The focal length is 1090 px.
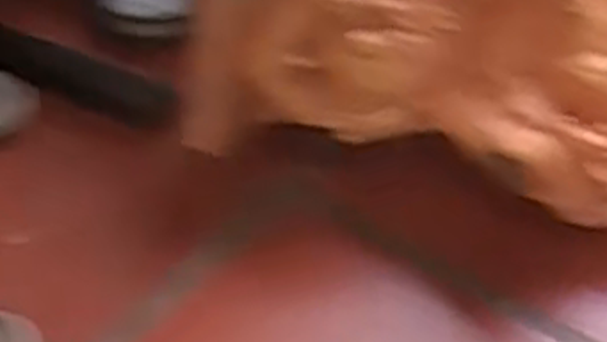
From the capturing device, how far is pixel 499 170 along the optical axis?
87.0 cm

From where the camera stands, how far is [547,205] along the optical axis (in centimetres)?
87.4

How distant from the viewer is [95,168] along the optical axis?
3.005 feet

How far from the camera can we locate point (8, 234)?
2.882 ft

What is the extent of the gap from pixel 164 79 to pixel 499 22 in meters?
0.307

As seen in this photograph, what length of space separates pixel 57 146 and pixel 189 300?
0.601 ft

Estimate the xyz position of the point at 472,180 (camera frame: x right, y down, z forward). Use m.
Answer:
(0.137, 0.008, 0.881)

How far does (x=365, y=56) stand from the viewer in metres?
0.863

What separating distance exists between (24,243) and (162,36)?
0.258 meters

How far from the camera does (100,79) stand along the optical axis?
0.979 m

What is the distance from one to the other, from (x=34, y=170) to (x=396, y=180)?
29.8 cm

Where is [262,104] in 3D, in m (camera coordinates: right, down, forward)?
(-0.033, -0.055, 0.890)

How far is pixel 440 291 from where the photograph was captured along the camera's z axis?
86.7cm

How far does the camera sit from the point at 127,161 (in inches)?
36.30

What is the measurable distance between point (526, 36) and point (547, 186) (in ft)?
0.420

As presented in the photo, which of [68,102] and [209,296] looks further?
[68,102]

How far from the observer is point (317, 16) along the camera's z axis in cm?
83.8

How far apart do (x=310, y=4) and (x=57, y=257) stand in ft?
0.933

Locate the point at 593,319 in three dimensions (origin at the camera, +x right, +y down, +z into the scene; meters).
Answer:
(0.231, 0.118, 0.866)

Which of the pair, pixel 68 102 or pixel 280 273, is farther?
pixel 68 102
